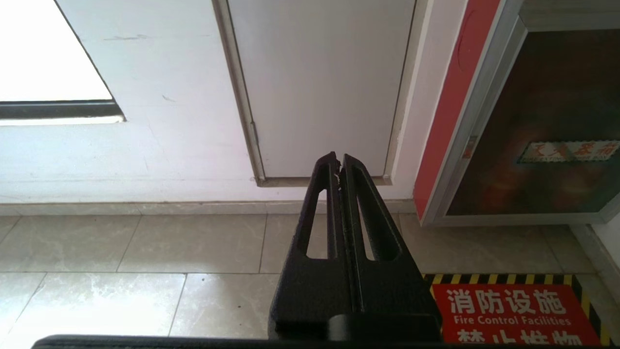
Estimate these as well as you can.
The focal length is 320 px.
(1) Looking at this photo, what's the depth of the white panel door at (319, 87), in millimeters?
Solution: 1037 millimeters
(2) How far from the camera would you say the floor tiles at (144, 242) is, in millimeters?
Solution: 1394 millimeters
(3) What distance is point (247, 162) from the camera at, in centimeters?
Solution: 124.7 centimeters
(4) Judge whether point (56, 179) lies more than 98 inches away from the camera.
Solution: No
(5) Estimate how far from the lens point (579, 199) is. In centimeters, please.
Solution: 109.2 centimeters
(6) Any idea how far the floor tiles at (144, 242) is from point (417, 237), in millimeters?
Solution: 1181 millimeters
